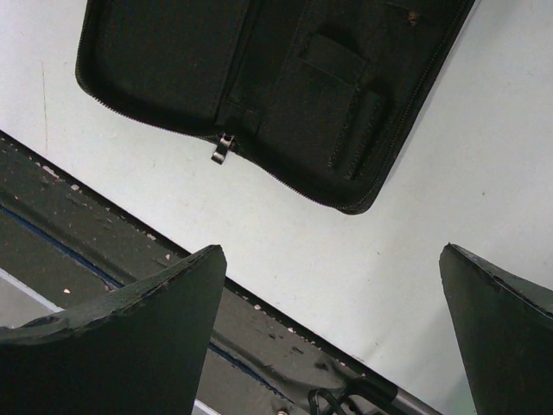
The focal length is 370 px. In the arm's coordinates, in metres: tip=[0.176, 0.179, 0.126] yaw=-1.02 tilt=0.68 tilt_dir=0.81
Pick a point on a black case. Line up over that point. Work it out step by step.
Black case: at (293, 79)
Going straight down, the gripper lands at: (362, 204)
Offset right in the image ~ -0.048 m
Offset up in the image ~ 0.077 m
Image right, in the arm's axes = (cos(yaw), sin(yaw)) = (cos(-1.02), sin(-1.02)) = (0.523, -0.852)
Image up, in the arm's axes = (-sin(yaw), cos(yaw)) = (0.852, 0.523)
Move = offset right * image right + offset up * image up = -0.048 * (0.523, -0.852) + 0.077 * (0.852, 0.523) = (0.040, 0.081) m
New position = tip + move = (0.176, 0.179) + (0.040, 0.081) = (0.216, 0.260) m
Length of the move = sqrt(0.040**2 + 0.081**2) = 0.090 m
Already lined up (within 0.02 m)? 0.090 >= 0.02, so no
